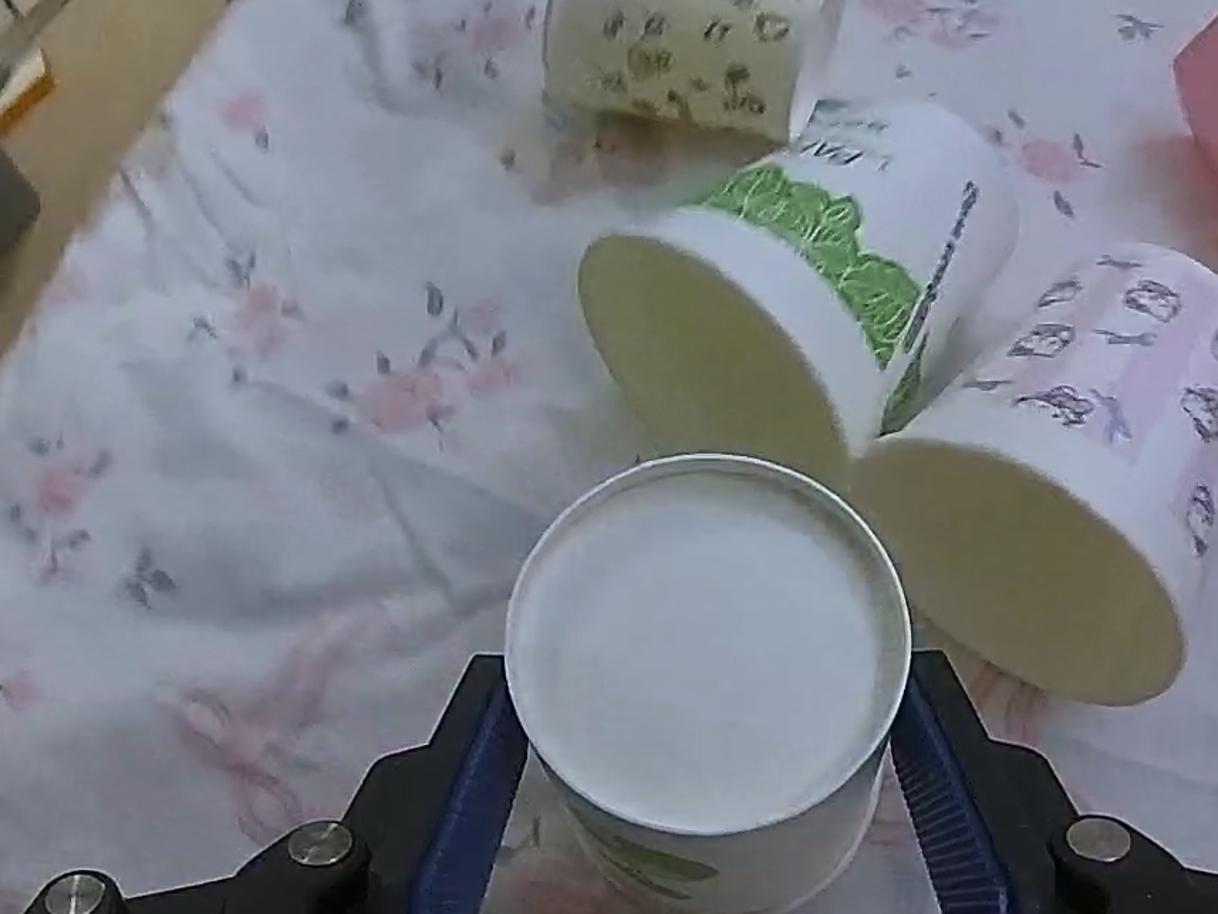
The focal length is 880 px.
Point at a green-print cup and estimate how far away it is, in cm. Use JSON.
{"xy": [816, 277], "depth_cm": 14.7}
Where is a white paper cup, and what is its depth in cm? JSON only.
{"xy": [709, 661], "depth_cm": 11.0}
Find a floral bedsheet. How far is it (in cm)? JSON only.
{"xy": [176, 434], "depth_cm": 22.6}
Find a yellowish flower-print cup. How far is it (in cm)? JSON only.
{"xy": [688, 22], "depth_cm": 21.0}
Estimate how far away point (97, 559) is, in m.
0.209
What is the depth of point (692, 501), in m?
0.121
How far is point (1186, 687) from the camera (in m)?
0.163
